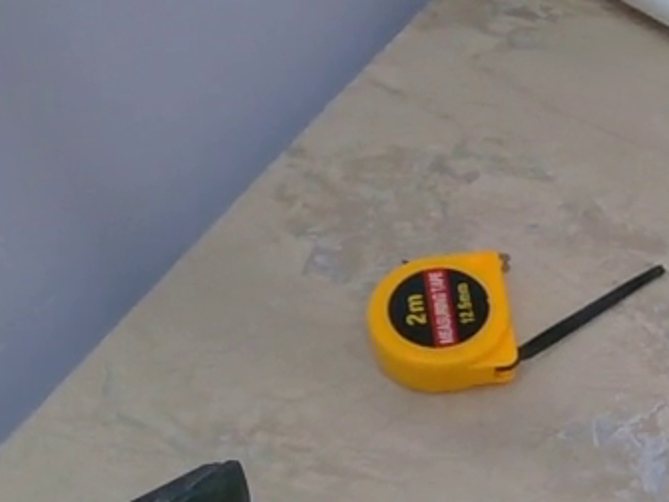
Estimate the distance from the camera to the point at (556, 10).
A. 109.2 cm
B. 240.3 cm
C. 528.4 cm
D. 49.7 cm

D

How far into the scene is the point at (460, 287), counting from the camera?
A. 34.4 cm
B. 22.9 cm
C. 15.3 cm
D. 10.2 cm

A

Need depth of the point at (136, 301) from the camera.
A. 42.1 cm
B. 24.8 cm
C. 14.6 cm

A

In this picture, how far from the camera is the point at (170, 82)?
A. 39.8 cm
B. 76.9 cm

A

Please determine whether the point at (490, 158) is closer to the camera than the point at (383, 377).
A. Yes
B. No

B

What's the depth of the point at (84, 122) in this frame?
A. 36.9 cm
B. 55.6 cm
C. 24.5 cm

A

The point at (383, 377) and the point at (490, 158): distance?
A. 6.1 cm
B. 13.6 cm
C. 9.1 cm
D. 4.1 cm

B

